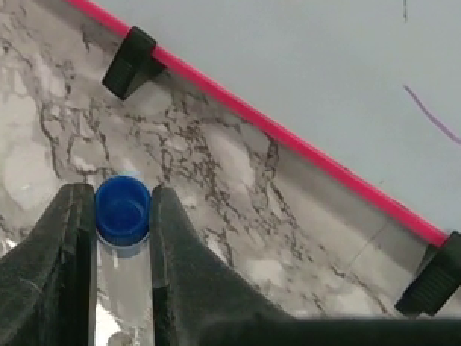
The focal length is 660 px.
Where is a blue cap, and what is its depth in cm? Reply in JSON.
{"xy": [123, 198], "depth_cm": 13.5}
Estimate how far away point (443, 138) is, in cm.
23.7
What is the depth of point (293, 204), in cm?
28.5
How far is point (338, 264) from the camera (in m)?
0.271
